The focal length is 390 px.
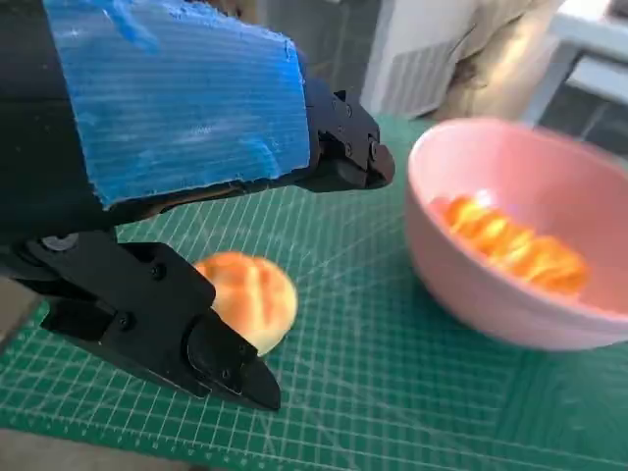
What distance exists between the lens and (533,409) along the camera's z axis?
0.244 metres

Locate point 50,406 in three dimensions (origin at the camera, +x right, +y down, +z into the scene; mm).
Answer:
(-143, 92, 208)

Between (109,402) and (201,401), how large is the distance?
0.050 metres

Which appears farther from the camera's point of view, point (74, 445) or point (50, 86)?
point (74, 445)

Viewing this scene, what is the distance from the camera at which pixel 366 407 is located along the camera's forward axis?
0.757ft

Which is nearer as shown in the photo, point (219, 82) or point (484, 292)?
point (219, 82)

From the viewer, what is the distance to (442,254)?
21.7 cm

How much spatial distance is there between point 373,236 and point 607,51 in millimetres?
964

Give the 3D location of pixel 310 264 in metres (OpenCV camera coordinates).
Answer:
(-0.002, 0.021, 0.305)

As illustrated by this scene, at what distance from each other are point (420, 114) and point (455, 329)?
141.6cm

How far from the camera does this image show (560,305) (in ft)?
0.589

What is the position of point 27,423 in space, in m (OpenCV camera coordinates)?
(-0.150, 0.098, 0.201)

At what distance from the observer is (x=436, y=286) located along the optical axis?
242 millimetres

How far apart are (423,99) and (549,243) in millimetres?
1348

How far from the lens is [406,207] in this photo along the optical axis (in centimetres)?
25.3

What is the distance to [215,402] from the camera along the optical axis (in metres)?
0.221

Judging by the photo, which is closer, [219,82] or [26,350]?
[219,82]

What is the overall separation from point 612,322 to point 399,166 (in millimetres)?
274

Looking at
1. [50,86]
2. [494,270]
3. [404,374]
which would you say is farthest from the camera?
[404,374]

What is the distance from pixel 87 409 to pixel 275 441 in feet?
0.342

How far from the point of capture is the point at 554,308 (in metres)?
0.182

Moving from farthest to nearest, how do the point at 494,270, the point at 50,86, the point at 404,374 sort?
the point at 404,374
the point at 494,270
the point at 50,86

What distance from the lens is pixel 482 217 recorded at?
0.914ft
